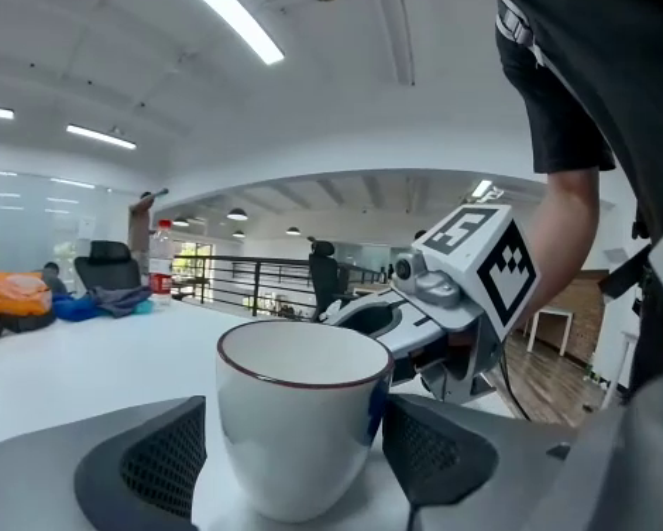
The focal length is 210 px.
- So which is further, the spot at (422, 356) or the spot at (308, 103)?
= spot at (308, 103)
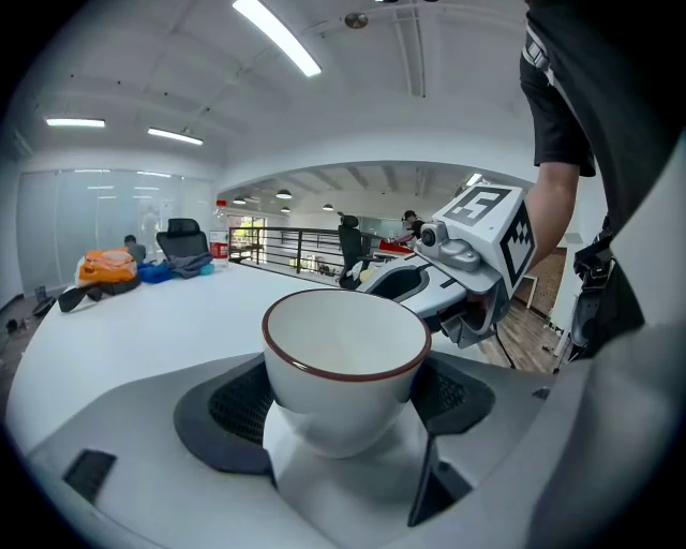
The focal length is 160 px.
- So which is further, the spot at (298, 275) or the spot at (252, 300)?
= spot at (298, 275)
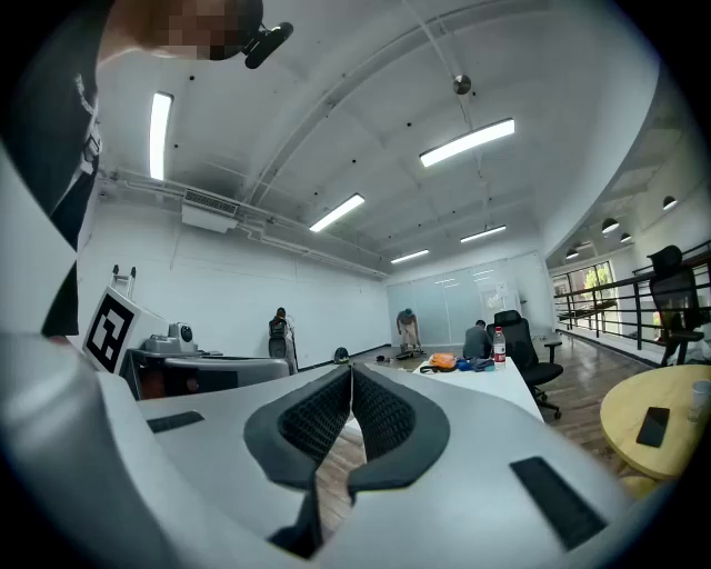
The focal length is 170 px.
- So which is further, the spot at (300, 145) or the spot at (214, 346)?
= spot at (214, 346)
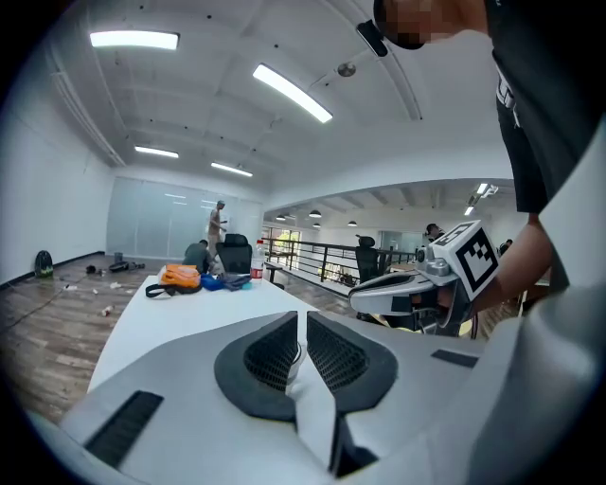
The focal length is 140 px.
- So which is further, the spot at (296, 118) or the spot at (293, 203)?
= spot at (293, 203)
